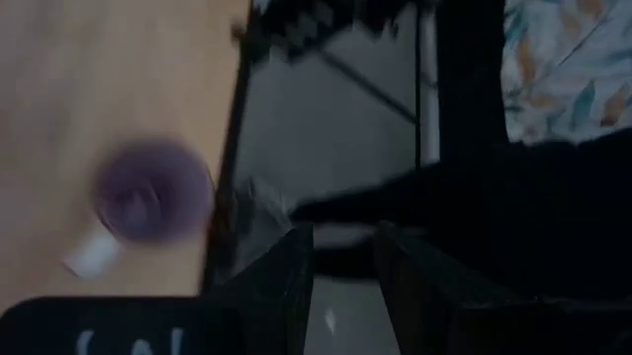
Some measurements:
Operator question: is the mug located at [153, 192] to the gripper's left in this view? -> Yep
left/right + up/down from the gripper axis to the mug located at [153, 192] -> Left: 18.0 cm / down: 6.8 cm
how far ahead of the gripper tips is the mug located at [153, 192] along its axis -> 20.5 cm
